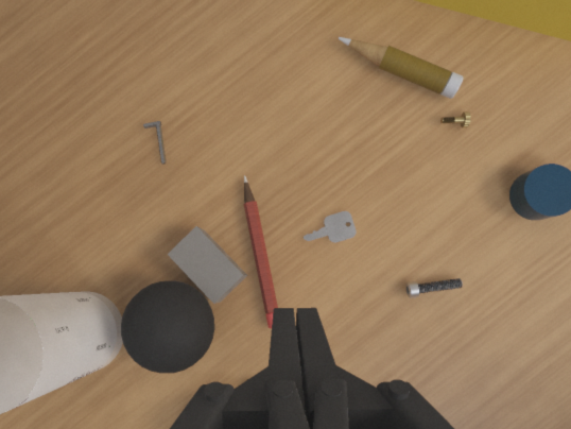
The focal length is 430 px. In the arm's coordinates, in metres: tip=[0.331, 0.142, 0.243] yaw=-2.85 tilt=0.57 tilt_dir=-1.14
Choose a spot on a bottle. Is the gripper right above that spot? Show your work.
Bottle: at (13, 350)
Going straight down, the gripper lands at: (296, 299)
Gap right in the picture: about -0.142 m
Gap up in the picture: about -0.019 m
Picture right, in the arm's axes = (cos(yaw), sin(yaw)) = (cos(-2.85), sin(-2.85)) = (-0.958, -0.287)
Picture up, in the arm's axes = (-sin(yaw), cos(yaw)) = (0.287, -0.958)
Move = gap right * picture right + gap up * picture up = -0.142 * (-0.958, -0.287) + (-0.019) * (0.287, -0.958) = (0.131, 0.059) m
New position = tip + move = (0.331, 0.142) + (0.131, 0.059) = (0.462, 0.201) m
Distance to move = sqrt(0.131^2 + 0.059^2) = 0.144 m
Lined up (within 0.02 m)? 0.144 >= 0.02, so no
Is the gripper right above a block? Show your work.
Block: at (207, 264)
Going straight down, the gripper lands at: (296, 299)
Gap right in the picture: about -0.066 m
Gap up in the picture: about 0.027 m
Picture right, in the arm's axes = (cos(yaw), sin(yaw)) = (cos(-2.85), sin(-2.85)) = (-0.958, -0.287)
Picture up, in the arm's axes = (-sin(yaw), cos(yaw)) = (0.287, -0.958)
Move = gap right * picture right + gap up * picture up = -0.066 * (-0.958, -0.287) + 0.027 * (0.287, -0.958) = (0.071, -0.007) m
New position = tip + move = (0.331, 0.142) + (0.071, -0.007) = (0.402, 0.135) m
Distance to move = sqrt(0.071^2 + (-0.007)^2) = 0.071 m
Lined up (within 0.02 m)? 0.071 >= 0.02, so no
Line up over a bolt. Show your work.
Bolt: at (431, 287)
Going straight down, the gripper lands at: (296, 299)
Gap right in the picture: about 0.102 m
Gap up in the picture: about 0.010 m
Picture right, in the arm's axes = (cos(yaw), sin(yaw)) = (cos(-2.85), sin(-2.85)) = (-0.958, -0.287)
Picture up, in the arm's axes = (-sin(yaw), cos(yaw)) = (0.287, -0.958)
Move = gap right * picture right + gap up * picture up = 0.102 * (-0.958, -0.287) + 0.010 * (0.287, -0.958) = (-0.095, -0.039) m
New position = tip + move = (0.331, 0.142) + (-0.095, -0.039) = (0.236, 0.103) m
Distance to move = sqrt((-0.095)^2 + (-0.039)^2) = 0.103 m
Lined up already (within 0.02 m)? 0.103 >= 0.02, so no
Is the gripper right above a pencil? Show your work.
Pencil: at (260, 253)
Going straight down, the gripper lands at: (296, 299)
Gap right in the picture: about -0.028 m
Gap up in the picture: about 0.036 m
Picture right, in the arm's axes = (cos(yaw), sin(yaw)) = (cos(-2.85), sin(-2.85)) = (-0.958, -0.287)
Picture up, in the arm's axes = (-sin(yaw), cos(yaw)) = (0.287, -0.958)
Move = gap right * picture right + gap up * picture up = -0.028 * (-0.958, -0.287) + 0.036 * (0.287, -0.958) = (0.037, -0.026) m
New position = tip + move = (0.331, 0.142) + (0.037, -0.026) = (0.368, 0.116) m
Distance to move = sqrt(0.037^2 + (-0.026)^2) = 0.045 m
Lined up (within 0.02 m)? 0.045 >= 0.02, so no
